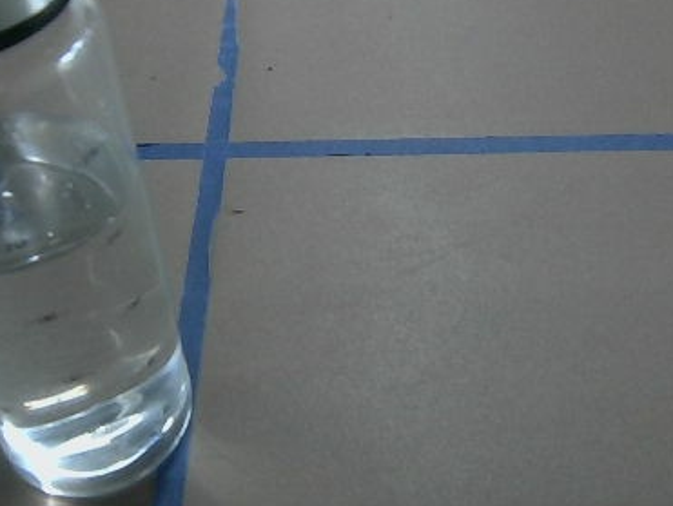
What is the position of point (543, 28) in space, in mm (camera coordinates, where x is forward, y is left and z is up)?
(439, -110, 119)

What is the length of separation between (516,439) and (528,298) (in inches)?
2.38

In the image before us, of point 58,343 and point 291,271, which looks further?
point 291,271

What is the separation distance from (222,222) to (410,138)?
0.096 meters

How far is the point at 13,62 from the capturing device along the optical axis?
16.3cm

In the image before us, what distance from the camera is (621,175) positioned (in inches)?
14.09

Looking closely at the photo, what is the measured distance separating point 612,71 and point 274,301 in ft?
0.713

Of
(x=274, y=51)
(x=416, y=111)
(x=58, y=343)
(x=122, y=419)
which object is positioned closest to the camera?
(x=58, y=343)

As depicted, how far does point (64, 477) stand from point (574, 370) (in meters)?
0.169

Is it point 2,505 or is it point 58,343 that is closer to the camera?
point 58,343

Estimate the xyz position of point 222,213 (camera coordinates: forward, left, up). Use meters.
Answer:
(0.343, 0.047, 0.016)

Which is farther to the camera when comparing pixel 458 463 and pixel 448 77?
pixel 448 77

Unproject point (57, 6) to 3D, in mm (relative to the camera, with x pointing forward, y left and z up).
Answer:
(167, 56, 50)

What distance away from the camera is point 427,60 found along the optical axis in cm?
41.8

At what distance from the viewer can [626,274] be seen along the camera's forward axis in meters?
0.319

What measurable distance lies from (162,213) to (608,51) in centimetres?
24.1

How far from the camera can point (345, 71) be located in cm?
41.1

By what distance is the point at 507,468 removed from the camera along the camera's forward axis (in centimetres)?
26.5

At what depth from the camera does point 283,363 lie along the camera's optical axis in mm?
292

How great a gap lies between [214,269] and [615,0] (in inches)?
11.15

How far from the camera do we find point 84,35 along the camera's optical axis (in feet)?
0.578

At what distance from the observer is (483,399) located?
11.09 inches

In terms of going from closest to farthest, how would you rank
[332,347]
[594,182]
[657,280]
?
[332,347] < [657,280] < [594,182]
